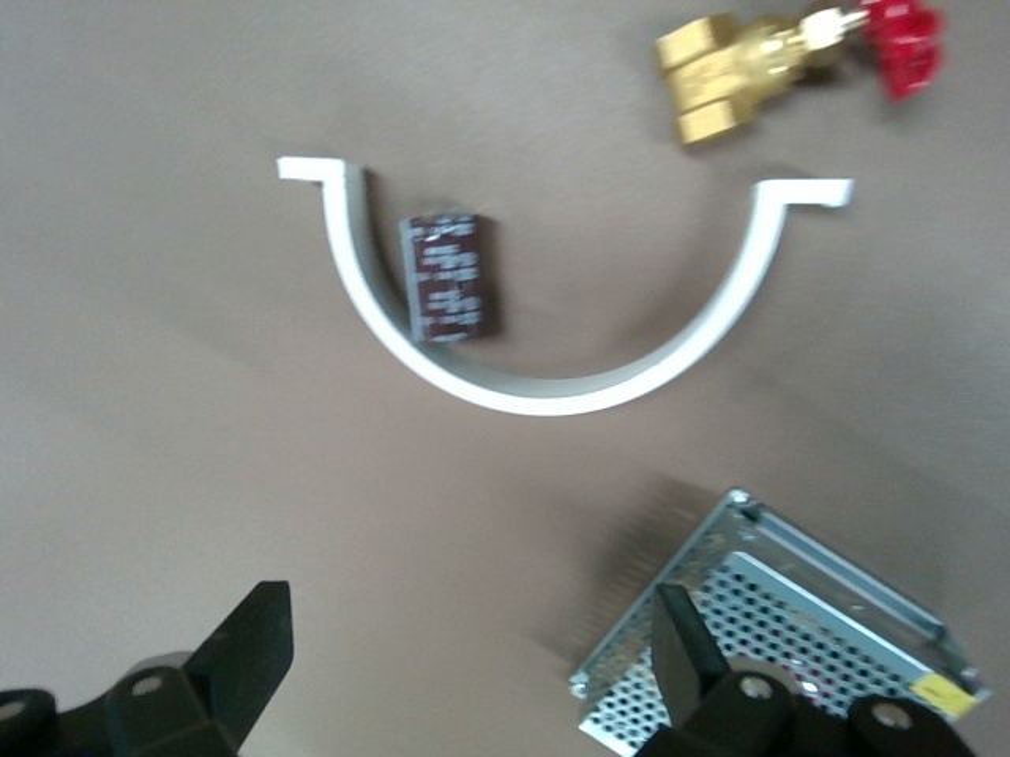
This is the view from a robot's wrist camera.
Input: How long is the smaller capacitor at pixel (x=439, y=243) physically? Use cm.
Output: 4.5
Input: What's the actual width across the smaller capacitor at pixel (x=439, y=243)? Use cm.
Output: 2.8
